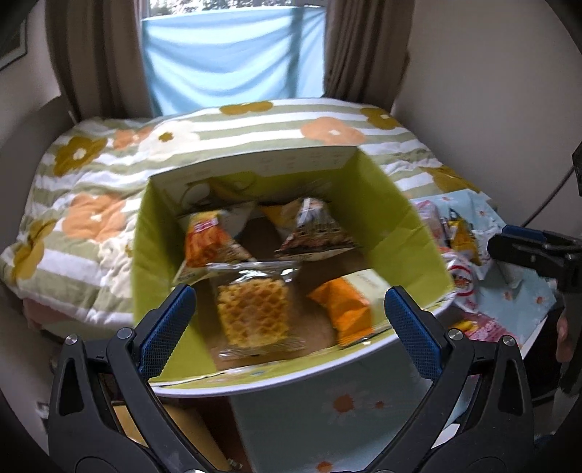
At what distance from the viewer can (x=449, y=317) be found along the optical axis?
0.832ft

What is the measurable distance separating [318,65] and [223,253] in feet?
4.819

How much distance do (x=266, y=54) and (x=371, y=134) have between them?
818mm

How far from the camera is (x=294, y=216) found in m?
0.296

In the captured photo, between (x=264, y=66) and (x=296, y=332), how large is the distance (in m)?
1.429

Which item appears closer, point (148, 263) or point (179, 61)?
point (148, 263)

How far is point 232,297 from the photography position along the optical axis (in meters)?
0.234

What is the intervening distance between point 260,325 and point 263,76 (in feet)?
4.673

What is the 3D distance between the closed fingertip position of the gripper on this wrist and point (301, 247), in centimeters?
14.5

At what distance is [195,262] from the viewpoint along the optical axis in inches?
9.32

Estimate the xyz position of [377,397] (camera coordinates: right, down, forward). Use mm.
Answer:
(112, 228, 208)

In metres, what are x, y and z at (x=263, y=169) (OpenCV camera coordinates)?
(-0.038, -0.073, 0.304)

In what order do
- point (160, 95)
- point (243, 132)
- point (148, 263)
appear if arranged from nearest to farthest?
point (148, 263) < point (243, 132) < point (160, 95)

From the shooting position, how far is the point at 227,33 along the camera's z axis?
0.910 m

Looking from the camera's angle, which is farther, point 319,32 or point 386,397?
point 319,32

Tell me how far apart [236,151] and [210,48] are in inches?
31.64

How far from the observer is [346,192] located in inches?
13.48

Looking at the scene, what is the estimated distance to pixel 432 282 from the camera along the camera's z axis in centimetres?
21.1

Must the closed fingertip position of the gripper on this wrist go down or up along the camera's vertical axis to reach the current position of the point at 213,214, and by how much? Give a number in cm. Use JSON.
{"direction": "up", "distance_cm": 4.4}

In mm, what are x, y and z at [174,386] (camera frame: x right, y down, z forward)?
(-94, 133, 125)

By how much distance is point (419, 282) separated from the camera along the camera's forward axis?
0.233 metres

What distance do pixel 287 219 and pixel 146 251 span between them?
0.187 meters

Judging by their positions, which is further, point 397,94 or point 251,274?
point 397,94

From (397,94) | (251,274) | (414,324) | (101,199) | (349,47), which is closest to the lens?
(414,324)

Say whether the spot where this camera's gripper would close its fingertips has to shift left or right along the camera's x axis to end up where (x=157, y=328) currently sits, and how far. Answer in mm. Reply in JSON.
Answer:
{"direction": "left", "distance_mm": 51}

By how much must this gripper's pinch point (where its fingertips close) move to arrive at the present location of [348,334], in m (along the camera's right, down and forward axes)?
(0.057, 0.076, 0.064)

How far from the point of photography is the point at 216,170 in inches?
11.14
